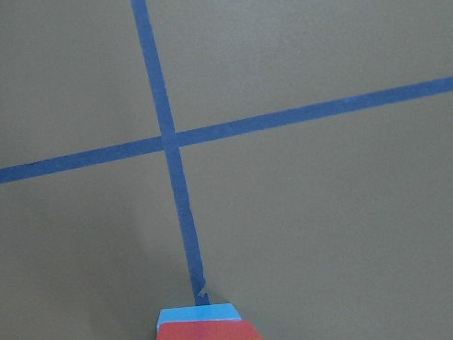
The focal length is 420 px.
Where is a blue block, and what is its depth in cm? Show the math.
Position in the image: (223, 312)
Endpoints: (158, 319), (235, 310)
Size in the image = sqrt((235 - 158)^2 + (319 - 310)^2) = 78 px
True size ≈ 4.8 cm
Depth = focal length * true size / size in the image = 420 * 4.8 / 78 = 25.8 cm
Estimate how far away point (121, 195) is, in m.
0.289
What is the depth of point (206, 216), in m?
0.289
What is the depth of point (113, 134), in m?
0.290
